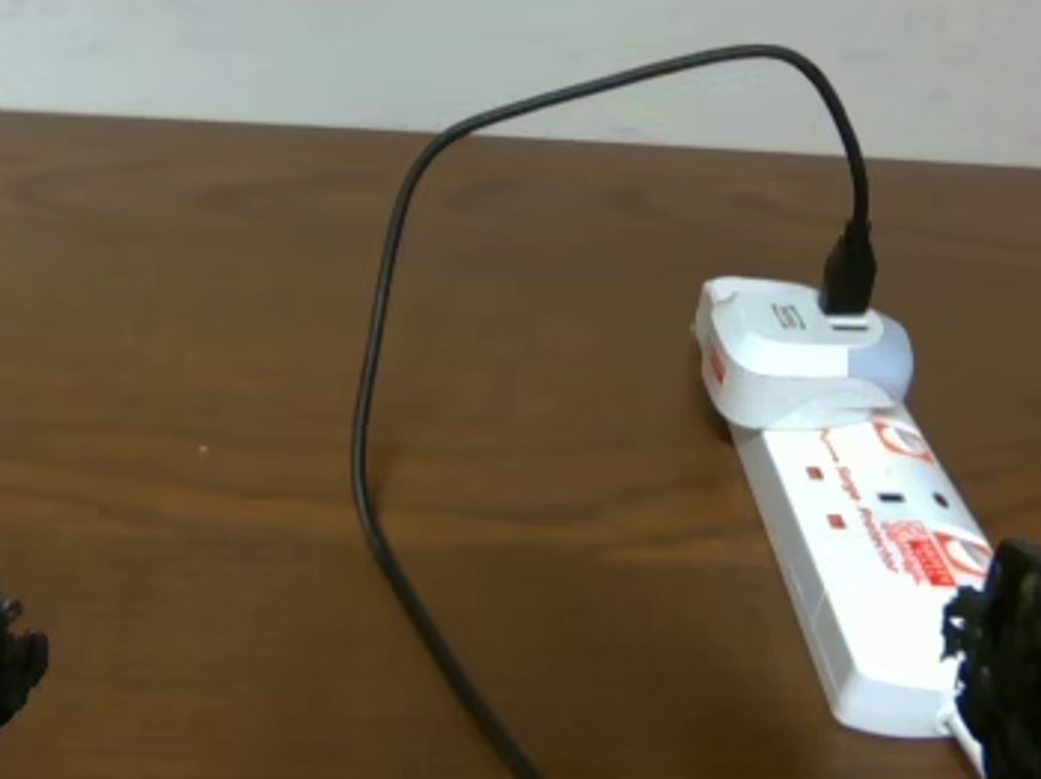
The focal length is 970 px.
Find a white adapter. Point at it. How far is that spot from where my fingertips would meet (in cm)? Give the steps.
Where the fingertips would meet: pixel (467, 643), depth ~ 9.5 cm
White adapter: pixel (878, 542), depth ~ 29.4 cm
Forward = object depth - fingertip depth = 29.4 - 9.5 = 19.9 cm
Right of the fingertips ~ 12.5 cm
Down from the fingertips ~ 4.3 cm
Straight-line distance = sqrt(forward**2 + right**2 + down**2) = sqrt(19.9**2 + 12.5**2 + 4.3**2) = 23.9 cm
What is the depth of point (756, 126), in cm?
61.1
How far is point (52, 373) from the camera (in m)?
0.381
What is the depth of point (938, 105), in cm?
60.2
